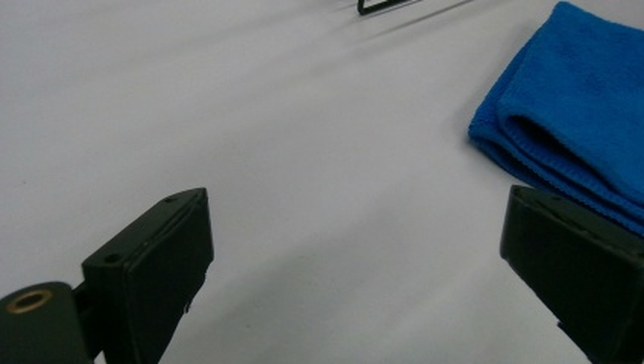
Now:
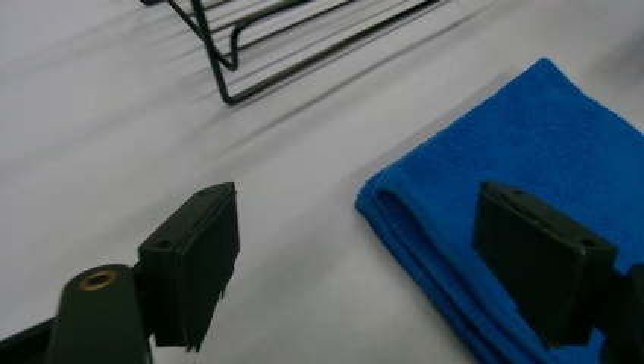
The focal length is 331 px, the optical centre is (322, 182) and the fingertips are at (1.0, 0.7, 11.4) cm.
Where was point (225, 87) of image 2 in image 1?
[362, 1]
